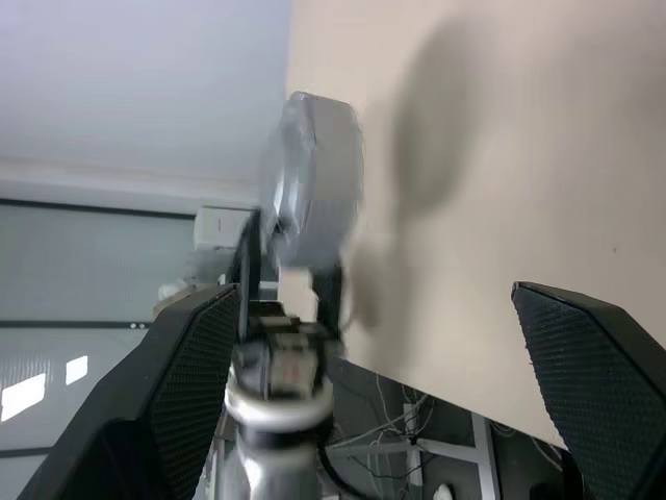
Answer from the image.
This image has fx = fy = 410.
<question>Is it the puck at x=312, y=197 or the surface at x=415, y=50 that's closer to the camera?</question>
<answer>The puck at x=312, y=197.</answer>
<question>Please determine whether the surface at x=412, y=280 is closer to the camera than the surface at x=622, y=407. Answer yes or no.</question>
<answer>No.</answer>
<question>At what distance from the camera does the surface at x=260, y=343 appear? [cm]</question>
<answer>23.2 cm.</answer>
<question>From this vantage point, how far off is the surface at x=620, y=256? [cm]</question>
<answer>15.4 cm.</answer>
